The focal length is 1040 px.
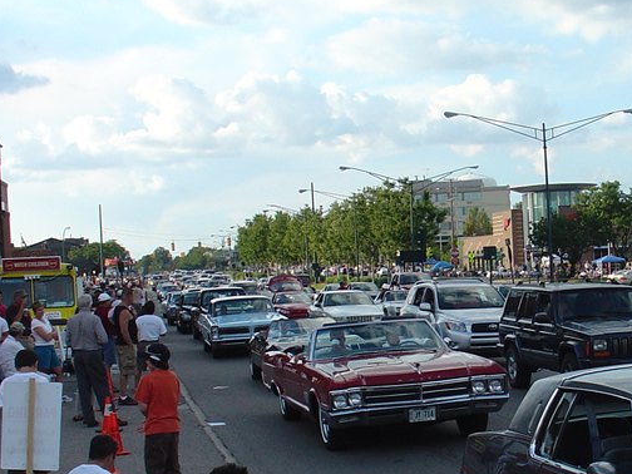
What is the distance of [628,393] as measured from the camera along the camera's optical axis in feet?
18.2

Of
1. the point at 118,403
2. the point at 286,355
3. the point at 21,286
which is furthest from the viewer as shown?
the point at 21,286

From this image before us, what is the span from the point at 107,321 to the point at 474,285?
30.2 feet

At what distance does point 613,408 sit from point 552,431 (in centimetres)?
69

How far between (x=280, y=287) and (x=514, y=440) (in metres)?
42.0

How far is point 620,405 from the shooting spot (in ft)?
18.4

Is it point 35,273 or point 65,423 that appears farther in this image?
point 35,273

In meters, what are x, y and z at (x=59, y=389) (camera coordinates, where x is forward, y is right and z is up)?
(7.00, -1.67, -1.01)

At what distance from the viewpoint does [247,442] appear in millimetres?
14147

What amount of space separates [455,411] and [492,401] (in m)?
0.47

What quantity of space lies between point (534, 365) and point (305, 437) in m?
4.88

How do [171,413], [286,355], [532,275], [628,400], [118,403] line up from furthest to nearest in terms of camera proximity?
[532,275], [118,403], [286,355], [171,413], [628,400]

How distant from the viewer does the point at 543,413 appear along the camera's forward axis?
6492mm

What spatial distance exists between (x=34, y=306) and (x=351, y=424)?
31.4 feet

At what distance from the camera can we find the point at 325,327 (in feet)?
47.7

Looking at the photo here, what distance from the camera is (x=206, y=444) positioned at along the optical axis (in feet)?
46.0

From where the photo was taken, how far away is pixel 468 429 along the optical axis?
42.4ft

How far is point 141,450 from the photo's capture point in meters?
13.7

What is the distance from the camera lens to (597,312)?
54.7 feet

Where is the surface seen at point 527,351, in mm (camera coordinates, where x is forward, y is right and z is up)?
(17473, 3618, -1960)

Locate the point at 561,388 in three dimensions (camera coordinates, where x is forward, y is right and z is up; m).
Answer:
(6.39, 1.54, -0.95)

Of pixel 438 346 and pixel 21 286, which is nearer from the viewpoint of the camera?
pixel 438 346
